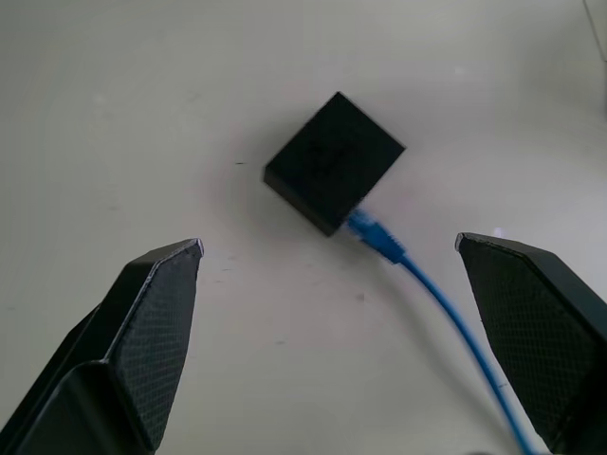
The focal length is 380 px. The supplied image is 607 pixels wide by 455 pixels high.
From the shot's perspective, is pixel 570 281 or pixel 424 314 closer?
pixel 570 281

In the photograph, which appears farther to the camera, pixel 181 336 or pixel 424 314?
pixel 424 314

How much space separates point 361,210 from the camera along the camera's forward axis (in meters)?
0.188

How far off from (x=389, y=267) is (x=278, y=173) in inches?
2.81

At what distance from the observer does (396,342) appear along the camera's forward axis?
0.579 feet

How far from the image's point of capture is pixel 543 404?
2.65 inches

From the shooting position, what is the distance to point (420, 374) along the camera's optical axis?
0.173 metres

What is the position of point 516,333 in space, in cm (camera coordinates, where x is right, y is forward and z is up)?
(4.4, 7.6, -2.2)

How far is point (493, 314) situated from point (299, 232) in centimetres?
11.1

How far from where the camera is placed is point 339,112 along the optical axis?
18.4 centimetres

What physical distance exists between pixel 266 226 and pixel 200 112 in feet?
0.226

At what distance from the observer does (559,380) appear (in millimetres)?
64

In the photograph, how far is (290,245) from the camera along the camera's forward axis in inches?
7.19

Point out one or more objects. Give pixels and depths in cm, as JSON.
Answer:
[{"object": "plug", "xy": [375, 237], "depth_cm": 18.0}]

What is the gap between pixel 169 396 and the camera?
7.5 cm

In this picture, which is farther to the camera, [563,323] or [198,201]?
[198,201]

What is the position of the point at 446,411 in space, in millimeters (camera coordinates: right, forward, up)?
(68, 169, -84)
